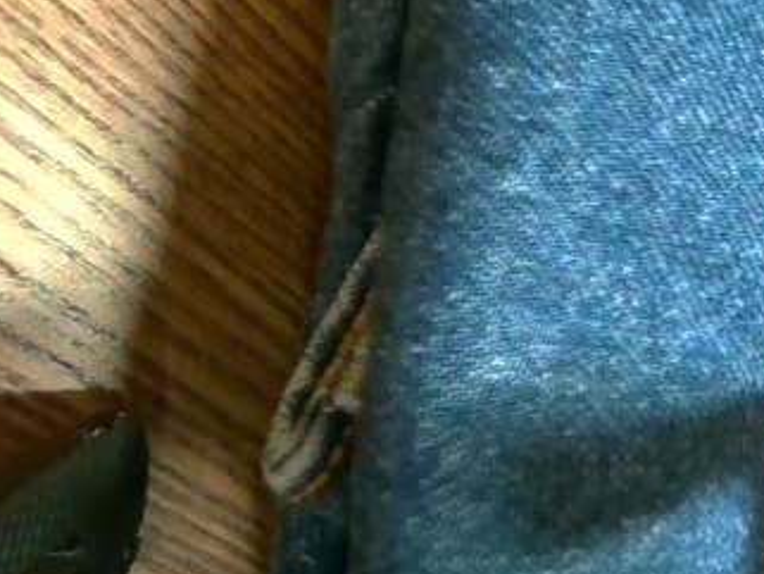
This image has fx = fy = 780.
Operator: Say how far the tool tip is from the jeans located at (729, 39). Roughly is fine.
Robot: Something like 0.06 metres.
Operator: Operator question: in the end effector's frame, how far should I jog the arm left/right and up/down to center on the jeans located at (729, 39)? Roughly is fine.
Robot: Move the gripper 0.02 metres to the right and 0.05 metres up.
